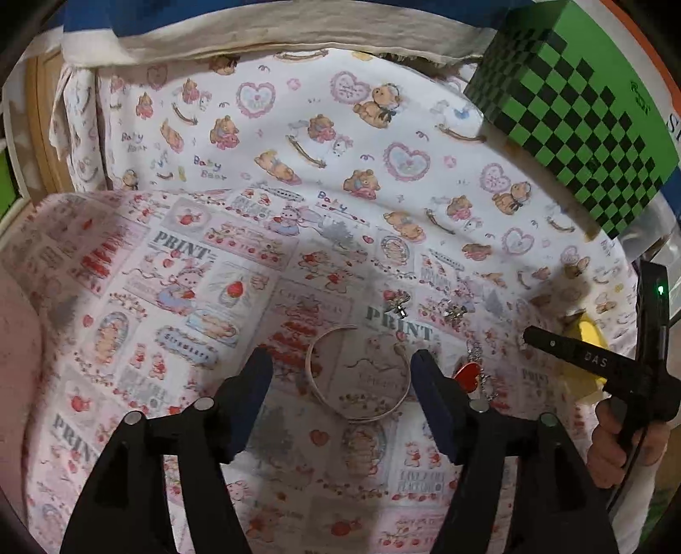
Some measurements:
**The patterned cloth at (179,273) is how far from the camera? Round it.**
16 cm.

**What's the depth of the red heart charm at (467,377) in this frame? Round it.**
17 cm.

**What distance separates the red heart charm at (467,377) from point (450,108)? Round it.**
19 cm.

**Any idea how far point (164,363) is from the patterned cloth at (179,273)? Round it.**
6 cm.

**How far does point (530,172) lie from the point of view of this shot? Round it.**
15 cm.

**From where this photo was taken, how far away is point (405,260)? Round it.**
23 cm.

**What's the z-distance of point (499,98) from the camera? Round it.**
12 cm.

